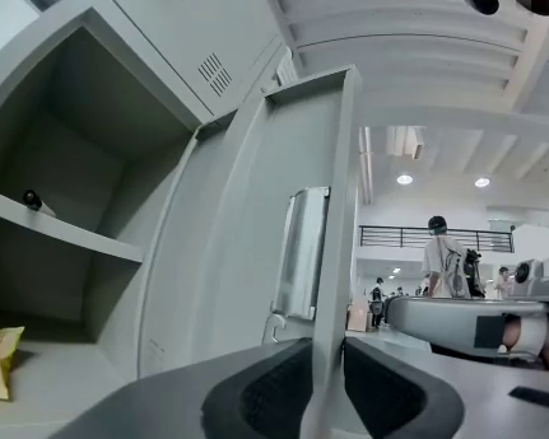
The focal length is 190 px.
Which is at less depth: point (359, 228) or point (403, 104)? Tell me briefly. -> Point (403, 104) is the nearer one.
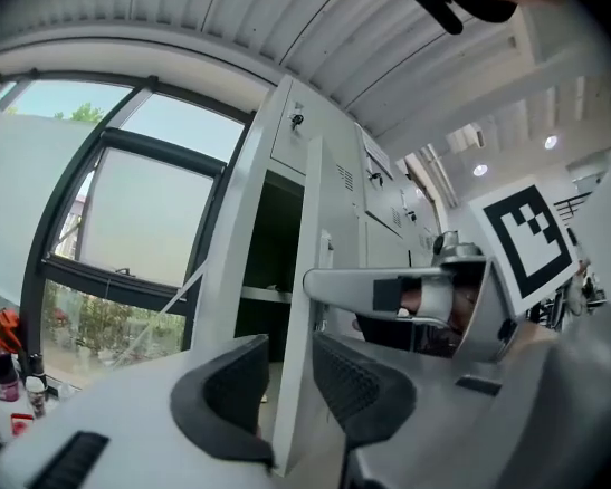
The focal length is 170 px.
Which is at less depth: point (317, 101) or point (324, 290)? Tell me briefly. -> Point (324, 290) is the nearer one.
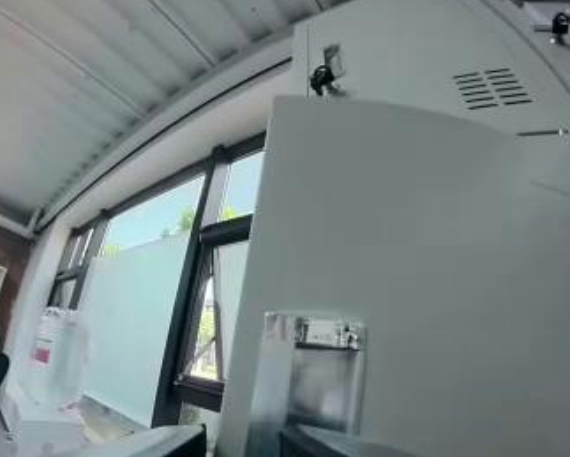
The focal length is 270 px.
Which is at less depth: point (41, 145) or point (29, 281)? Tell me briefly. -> Point (41, 145) is the nearer one.
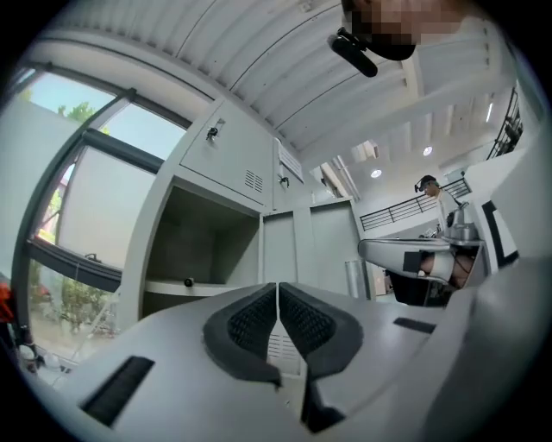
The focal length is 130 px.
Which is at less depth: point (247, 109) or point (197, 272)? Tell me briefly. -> Point (197, 272) is the nearer one.
